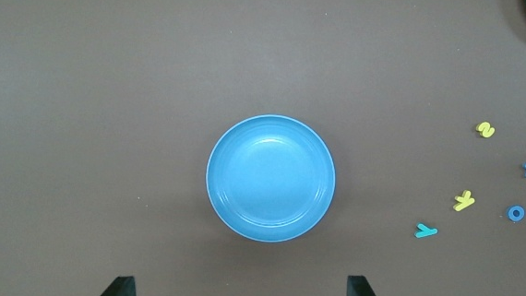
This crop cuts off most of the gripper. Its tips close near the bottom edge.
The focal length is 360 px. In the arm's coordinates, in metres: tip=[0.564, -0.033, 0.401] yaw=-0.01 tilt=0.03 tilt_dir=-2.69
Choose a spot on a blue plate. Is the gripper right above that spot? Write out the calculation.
Blue plate: at (269, 178)
Going straight down, the gripper lands at: (265, 162)
Error right in the image: about 0.005 m
Error up in the image: about -0.026 m
Image right, in the arm's axes = (cos(yaw), sin(yaw)) = (cos(-0.01), sin(-0.01)) = (1.000, -0.010)
Image up, in the arm's axes = (-sin(yaw), cos(yaw)) = (0.010, 1.000)
Move = error right * image right + error up * image up = 0.005 * (1.000, -0.010) + (-0.026) * (0.010, 1.000) = (0.005, -0.026) m
Target = tip + move = (0.564, -0.033) + (0.005, -0.026) = (0.569, -0.059) m
Distance to move = sqrt(0.005^2 + (-0.026)^2) = 0.026 m
Lined up (within 0.02 m)? 0.026 >= 0.02, so no
